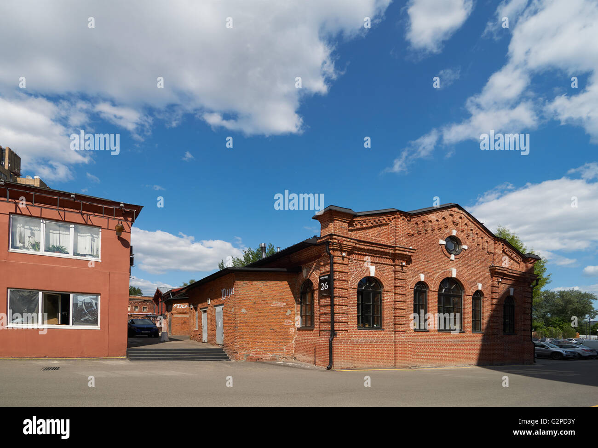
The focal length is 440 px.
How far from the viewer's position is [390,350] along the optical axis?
1867 centimetres

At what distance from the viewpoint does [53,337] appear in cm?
1659

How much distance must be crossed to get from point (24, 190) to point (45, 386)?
30.5 feet

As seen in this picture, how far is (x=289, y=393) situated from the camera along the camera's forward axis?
10.2 m

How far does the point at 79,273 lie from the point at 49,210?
8.76 ft

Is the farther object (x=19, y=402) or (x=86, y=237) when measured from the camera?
(x=86, y=237)

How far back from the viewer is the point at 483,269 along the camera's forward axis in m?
23.3

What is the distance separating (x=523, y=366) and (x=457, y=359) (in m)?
4.78

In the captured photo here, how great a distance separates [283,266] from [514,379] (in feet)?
36.3

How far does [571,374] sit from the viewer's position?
18.1m

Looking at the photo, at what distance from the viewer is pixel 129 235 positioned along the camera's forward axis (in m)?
18.7

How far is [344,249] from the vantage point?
17703 millimetres

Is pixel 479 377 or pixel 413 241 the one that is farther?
pixel 413 241

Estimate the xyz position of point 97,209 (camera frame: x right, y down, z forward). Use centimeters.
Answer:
(-825, -57, 1808)

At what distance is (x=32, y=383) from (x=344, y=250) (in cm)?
1128

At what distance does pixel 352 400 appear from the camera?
953 cm

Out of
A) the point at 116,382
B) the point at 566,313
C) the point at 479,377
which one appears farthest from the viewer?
the point at 566,313

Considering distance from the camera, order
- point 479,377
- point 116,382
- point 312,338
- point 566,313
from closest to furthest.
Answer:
point 116,382 < point 479,377 < point 312,338 < point 566,313

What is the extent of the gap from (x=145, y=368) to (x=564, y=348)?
3199cm

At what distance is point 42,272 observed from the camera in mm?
16562

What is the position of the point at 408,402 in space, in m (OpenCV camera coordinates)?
(2.31, 3.78, 9.34)
